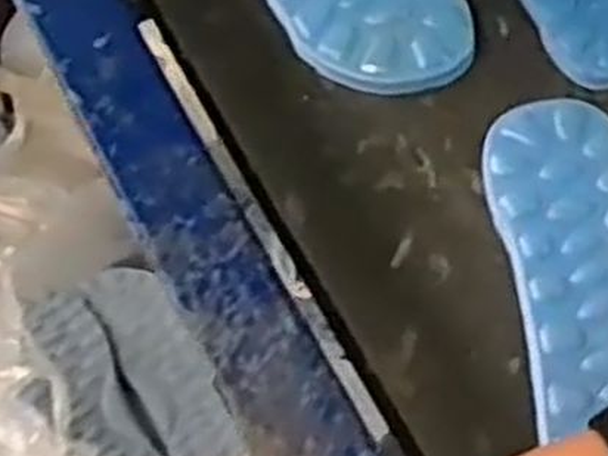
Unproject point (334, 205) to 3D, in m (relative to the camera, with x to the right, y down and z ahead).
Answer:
(0.014, -0.010, 0.464)

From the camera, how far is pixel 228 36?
50.5 cm

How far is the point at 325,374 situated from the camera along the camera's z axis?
0.428m

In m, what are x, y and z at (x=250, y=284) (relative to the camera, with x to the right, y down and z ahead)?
(-0.019, 0.022, 0.445)

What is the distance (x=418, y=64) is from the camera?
1.563 ft

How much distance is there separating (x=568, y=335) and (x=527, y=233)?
0.150 feet

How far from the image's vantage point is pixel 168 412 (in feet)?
2.933

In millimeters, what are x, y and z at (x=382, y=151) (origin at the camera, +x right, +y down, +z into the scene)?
(34, -33, 469)

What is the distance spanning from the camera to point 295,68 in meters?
0.491

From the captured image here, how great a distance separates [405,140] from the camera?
46.8cm

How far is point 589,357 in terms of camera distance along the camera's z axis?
0.412m

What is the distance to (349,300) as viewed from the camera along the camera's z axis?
44.9 cm

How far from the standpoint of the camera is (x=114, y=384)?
897 mm

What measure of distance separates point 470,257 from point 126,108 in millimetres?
162

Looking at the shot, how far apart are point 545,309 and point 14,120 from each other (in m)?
0.748
